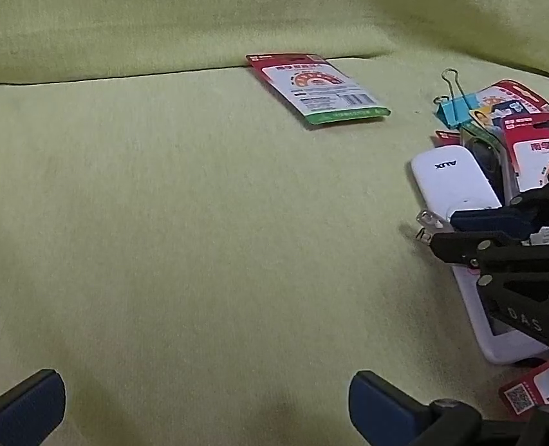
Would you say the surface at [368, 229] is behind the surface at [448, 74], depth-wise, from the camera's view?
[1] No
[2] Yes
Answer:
1
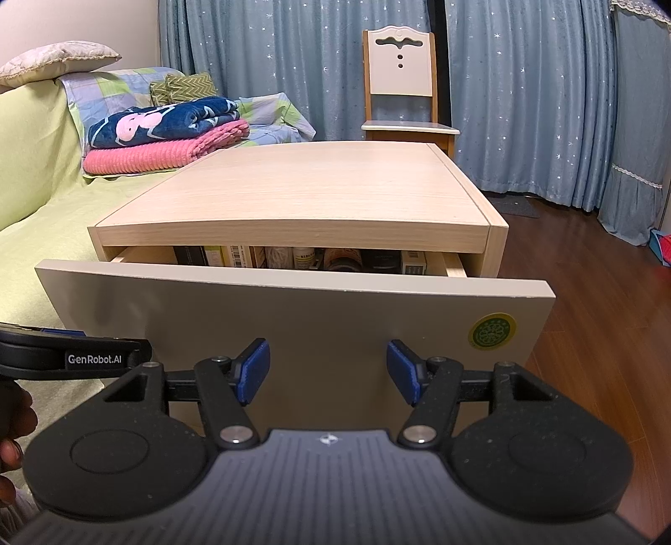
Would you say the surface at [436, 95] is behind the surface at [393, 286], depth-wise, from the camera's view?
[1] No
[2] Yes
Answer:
2
